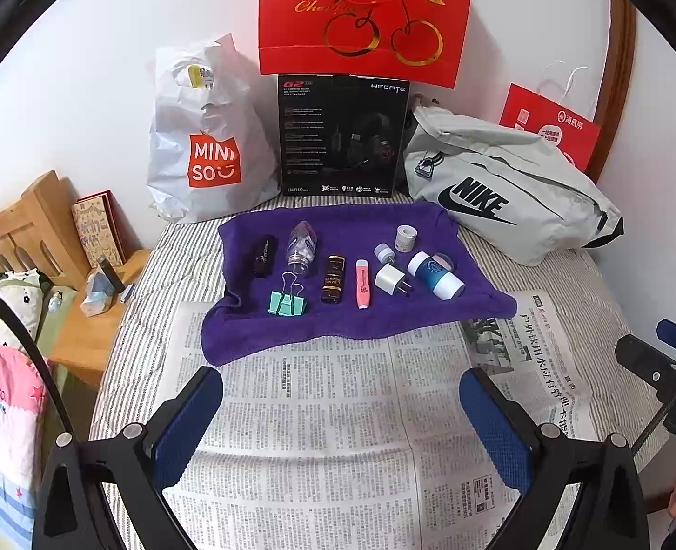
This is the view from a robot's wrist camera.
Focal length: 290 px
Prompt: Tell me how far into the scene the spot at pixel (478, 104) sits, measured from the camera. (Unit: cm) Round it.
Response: It's 47 centimeters away.

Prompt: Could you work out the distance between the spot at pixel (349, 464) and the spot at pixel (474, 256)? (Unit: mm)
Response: About 367 millimeters apart.

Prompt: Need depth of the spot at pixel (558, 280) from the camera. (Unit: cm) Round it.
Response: Around 41 centimeters.

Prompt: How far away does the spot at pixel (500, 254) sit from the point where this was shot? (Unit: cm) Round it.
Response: 44 centimeters from the camera.

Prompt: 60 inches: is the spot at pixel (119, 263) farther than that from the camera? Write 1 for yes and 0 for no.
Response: 0

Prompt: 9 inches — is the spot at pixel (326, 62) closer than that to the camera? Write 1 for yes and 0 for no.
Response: 0

